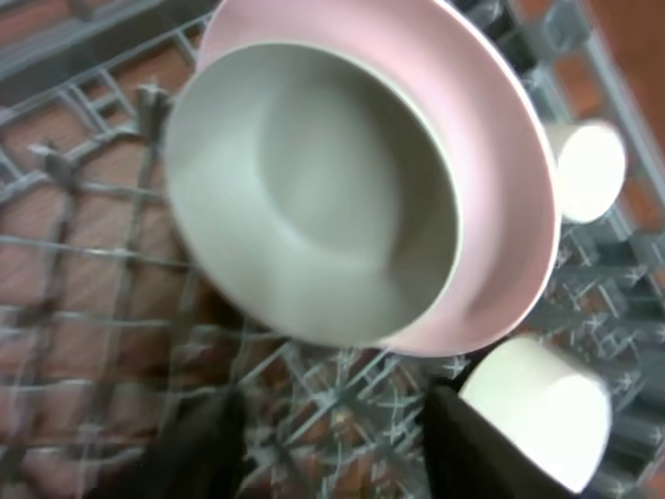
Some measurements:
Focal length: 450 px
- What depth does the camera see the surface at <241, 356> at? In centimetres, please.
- 29.5 centimeters
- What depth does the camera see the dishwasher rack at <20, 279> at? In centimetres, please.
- 25.6 centimeters
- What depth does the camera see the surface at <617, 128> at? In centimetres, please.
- 32.0 centimeters
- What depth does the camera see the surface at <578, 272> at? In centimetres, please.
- 36.4 centimeters
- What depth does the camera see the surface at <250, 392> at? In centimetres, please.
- 29.6 centimeters
